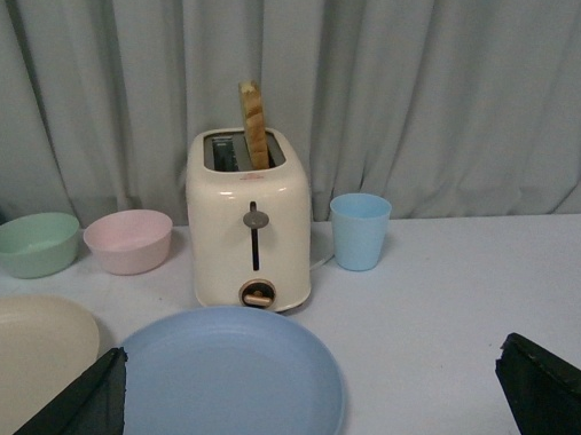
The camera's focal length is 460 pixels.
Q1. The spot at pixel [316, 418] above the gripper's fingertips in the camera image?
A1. no

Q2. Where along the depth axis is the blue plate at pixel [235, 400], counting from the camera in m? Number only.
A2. 0.410

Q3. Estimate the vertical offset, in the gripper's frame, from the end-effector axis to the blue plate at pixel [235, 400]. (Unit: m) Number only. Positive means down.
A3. 0.254

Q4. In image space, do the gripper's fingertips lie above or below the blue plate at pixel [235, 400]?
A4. above

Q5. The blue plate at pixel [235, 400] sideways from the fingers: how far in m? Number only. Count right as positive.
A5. -0.028

